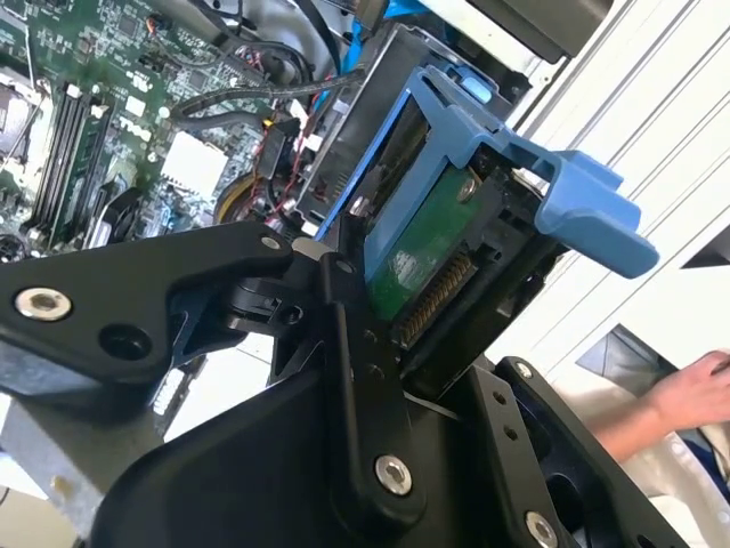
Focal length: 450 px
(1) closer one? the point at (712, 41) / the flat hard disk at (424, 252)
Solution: flat hard disk at (424, 252)
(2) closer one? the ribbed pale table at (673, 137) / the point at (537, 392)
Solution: point at (537, 392)
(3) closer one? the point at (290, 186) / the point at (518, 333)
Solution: point at (290, 186)
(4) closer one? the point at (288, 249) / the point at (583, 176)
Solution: point at (583, 176)
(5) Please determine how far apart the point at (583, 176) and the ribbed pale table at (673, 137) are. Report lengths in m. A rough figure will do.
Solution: 0.38
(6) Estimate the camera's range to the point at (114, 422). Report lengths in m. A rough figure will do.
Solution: 0.06
